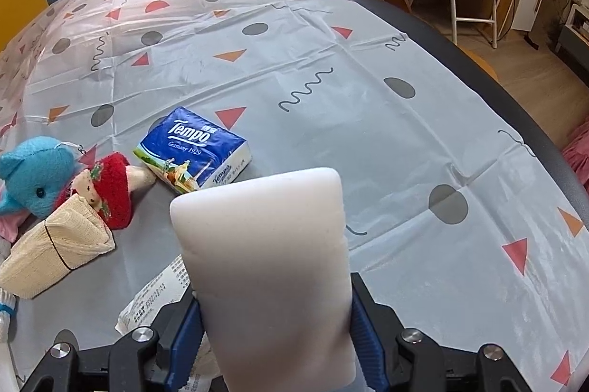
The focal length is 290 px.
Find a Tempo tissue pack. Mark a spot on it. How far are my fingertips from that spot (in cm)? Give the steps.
Where the fingertips would meet: at (278, 280), depth: about 12.9 cm
Tempo tissue pack: at (193, 156), depth: about 18.5 cm
Ahead = object depth - fingertip depth = 18.5 - 12.9 = 5.6 cm
Right of the fingertips: about -5.6 cm
Down from the fingertips: about -6.5 cm
Straight-line distance = sqrt(ahead^2 + right^2 + down^2) = sqrt(5.6^2 + (-5.6)^2 + (-6.5)^2) = 10.2 cm
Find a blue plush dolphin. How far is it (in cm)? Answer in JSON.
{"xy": [36, 175], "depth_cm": 17.5}
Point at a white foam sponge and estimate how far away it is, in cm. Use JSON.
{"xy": [269, 263], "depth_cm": 9.5}
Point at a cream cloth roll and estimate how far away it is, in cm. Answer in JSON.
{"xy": [55, 248], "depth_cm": 16.5}
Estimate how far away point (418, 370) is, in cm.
6.1
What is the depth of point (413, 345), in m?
0.07
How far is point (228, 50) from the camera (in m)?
0.29
